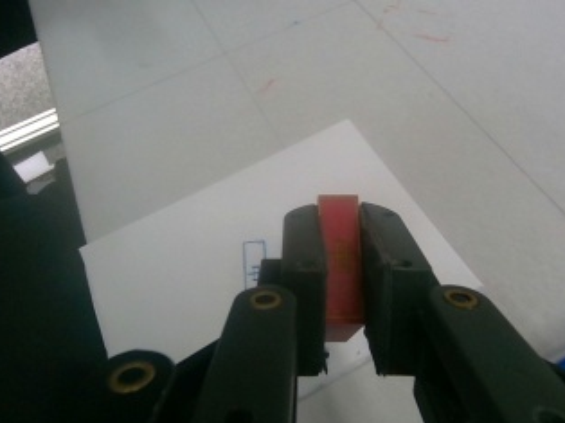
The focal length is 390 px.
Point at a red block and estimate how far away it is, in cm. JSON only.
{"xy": [339, 206], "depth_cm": 11.2}
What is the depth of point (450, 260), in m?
0.165
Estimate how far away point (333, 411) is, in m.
0.143
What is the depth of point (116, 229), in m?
0.189
